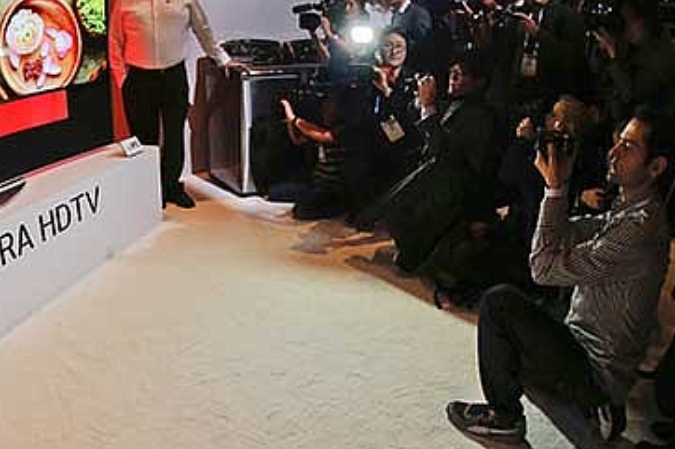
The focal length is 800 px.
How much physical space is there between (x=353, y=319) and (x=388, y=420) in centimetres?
84

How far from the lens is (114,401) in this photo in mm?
2922

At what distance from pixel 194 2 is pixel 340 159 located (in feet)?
4.50

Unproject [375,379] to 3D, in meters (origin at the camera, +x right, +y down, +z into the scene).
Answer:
(0.14, 0.60, 3.13)

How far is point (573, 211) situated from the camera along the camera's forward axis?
148 inches

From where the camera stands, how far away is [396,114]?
14.6ft

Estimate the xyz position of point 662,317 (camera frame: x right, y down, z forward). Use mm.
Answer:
(1449, 415, 3697)

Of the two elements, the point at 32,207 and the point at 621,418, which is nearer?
the point at 621,418

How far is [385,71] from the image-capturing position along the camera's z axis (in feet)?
14.4

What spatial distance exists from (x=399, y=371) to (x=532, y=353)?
2.53 ft

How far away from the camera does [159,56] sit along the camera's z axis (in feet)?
16.1

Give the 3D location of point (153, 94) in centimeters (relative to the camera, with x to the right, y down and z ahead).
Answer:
(-116, -83, 497)

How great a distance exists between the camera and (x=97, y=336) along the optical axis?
3406mm

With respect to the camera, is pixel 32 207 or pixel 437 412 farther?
pixel 32 207

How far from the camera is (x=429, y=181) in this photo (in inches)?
155

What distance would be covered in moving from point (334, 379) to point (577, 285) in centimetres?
99

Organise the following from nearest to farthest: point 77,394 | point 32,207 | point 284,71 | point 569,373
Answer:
1. point 569,373
2. point 77,394
3. point 32,207
4. point 284,71

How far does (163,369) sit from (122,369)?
0.54ft

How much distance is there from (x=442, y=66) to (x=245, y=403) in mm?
2400

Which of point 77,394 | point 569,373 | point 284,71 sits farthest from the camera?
point 284,71

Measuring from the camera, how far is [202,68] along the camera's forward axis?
5.57 metres

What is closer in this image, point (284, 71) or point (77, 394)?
point (77, 394)

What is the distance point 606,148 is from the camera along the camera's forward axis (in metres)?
3.56
